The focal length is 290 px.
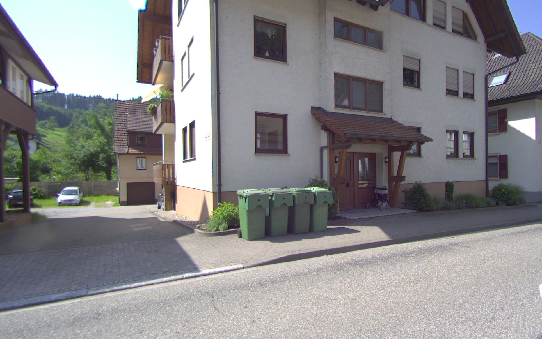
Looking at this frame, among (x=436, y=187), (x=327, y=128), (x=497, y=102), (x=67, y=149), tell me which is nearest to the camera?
(x=327, y=128)

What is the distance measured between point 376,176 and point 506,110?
14.4 metres

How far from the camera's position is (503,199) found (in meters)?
13.5

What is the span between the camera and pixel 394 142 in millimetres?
9974

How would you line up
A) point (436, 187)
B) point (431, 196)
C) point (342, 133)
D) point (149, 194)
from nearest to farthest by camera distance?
point (342, 133), point (431, 196), point (436, 187), point (149, 194)

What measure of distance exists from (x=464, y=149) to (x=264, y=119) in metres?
10.6

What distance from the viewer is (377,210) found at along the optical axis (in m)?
9.64

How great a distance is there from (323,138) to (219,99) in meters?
3.64

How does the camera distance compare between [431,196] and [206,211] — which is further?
[431,196]

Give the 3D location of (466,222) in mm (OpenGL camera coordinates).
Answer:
(5920, -1535, -8543)

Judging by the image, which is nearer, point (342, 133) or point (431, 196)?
point (342, 133)

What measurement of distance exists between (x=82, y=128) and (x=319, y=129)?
135ft

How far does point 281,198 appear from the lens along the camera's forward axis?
660 centimetres

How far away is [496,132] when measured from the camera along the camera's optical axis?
754 inches

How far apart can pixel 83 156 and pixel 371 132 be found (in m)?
40.0

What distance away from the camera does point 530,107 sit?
17577 millimetres

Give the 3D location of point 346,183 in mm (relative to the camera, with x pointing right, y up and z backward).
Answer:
(2761, -482, -10409)

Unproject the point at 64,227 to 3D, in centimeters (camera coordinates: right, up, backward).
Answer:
(-645, -175, -907)

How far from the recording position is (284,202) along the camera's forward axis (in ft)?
21.9

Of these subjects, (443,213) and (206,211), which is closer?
(206,211)

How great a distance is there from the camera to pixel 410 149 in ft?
41.3

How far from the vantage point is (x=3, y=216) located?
34.7ft

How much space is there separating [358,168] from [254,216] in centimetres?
706
